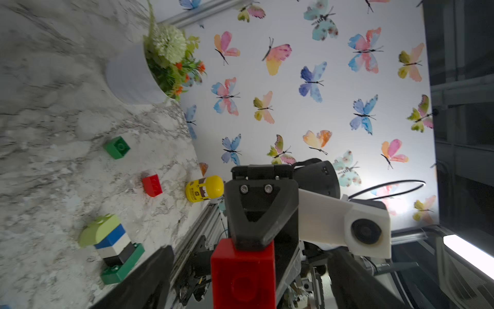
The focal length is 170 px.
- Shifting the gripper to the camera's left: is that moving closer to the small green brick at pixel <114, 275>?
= yes
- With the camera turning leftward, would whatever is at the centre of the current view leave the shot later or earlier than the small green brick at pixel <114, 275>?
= earlier
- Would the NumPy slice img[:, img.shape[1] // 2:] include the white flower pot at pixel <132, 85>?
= no
